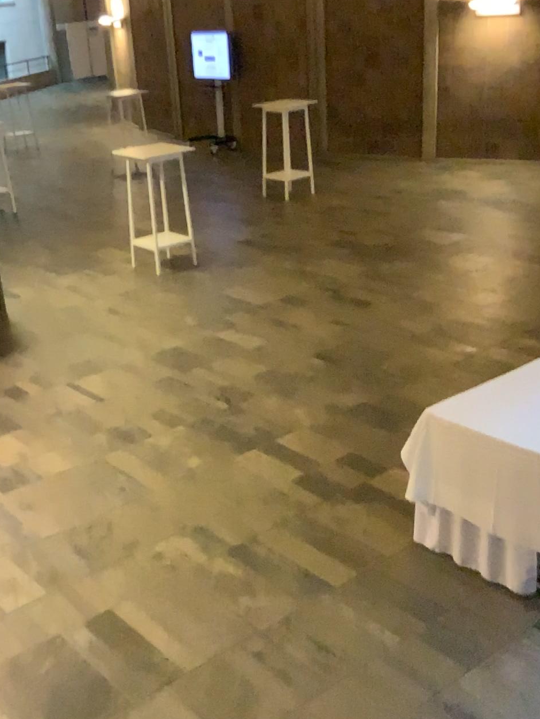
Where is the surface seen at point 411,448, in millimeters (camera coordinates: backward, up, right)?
(-4418, -429, 672)

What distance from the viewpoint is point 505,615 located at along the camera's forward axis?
13.0 feet

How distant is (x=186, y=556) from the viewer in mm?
4501

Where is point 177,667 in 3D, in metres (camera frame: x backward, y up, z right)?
(-3.74, -1.28, -0.38)

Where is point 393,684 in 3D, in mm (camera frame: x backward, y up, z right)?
(-3596, -1287, 487)

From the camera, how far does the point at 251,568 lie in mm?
4376

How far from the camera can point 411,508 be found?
457 centimetres

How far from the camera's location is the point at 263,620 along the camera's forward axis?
158 inches

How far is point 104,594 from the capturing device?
4.23 m

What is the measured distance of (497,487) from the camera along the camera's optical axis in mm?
4026

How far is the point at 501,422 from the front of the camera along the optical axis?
409 cm

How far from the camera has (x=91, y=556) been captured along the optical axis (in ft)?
14.9
